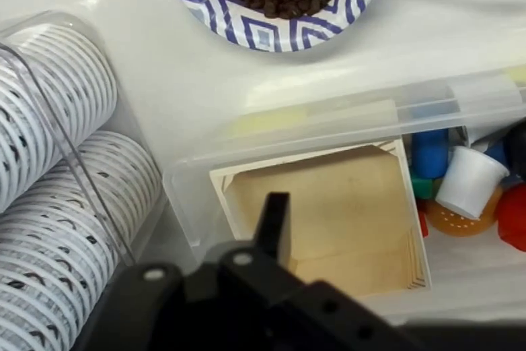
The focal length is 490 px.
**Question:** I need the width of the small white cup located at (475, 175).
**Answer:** 3.8 cm

